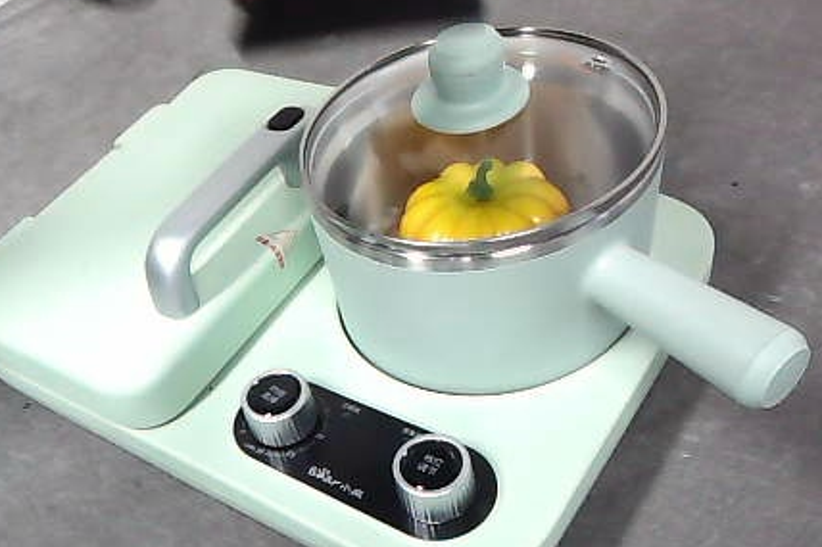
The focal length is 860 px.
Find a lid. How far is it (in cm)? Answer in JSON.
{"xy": [486, 110], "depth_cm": 35.9}
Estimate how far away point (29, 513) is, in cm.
49.1
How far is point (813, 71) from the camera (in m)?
0.577
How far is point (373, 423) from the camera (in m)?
0.403
